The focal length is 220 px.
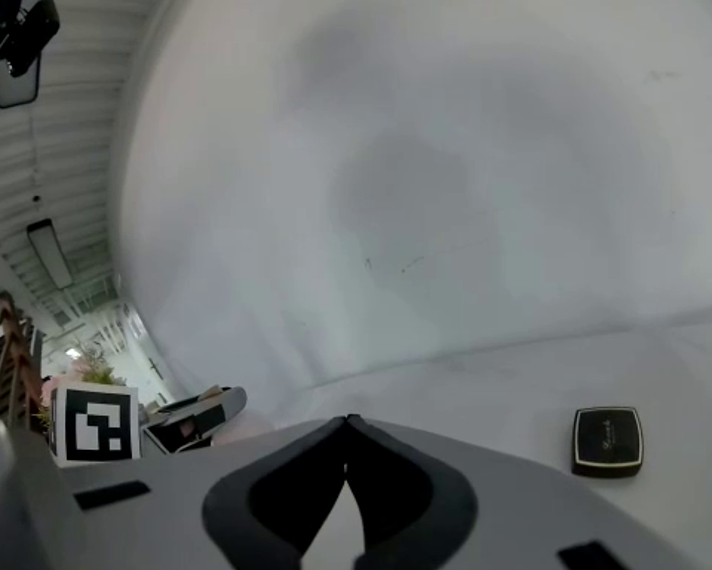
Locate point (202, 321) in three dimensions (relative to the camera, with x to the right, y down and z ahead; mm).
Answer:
(-666, 149, 847)

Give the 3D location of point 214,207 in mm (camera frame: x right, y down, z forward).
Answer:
(-388, -221, 545)

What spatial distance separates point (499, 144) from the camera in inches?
9.69

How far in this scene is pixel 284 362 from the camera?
646 mm

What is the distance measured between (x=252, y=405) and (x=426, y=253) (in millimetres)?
1063

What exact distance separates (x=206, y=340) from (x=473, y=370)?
3.486 feet

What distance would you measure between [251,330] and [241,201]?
1.299 ft

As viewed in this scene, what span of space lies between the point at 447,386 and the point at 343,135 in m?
0.431

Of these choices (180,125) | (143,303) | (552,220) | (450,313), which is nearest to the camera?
(552,220)

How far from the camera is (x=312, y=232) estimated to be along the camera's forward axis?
16.99 inches

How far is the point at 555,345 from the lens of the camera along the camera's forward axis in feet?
0.873

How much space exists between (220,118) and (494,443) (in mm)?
788

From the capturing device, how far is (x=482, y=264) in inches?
12.24

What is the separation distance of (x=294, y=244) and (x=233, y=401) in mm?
333

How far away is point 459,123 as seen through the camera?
259 millimetres

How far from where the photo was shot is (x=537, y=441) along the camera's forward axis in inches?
6.22

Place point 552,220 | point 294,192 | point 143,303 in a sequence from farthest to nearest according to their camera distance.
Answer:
point 143,303, point 294,192, point 552,220

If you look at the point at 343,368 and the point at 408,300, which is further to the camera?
the point at 343,368

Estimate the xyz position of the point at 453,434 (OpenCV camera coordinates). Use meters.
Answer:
(0.118, 0.177, 0.224)

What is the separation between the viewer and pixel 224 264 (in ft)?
2.007

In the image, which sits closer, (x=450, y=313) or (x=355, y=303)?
(x=450, y=313)

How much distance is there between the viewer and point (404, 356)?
0.431m

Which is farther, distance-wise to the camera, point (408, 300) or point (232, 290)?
point (232, 290)
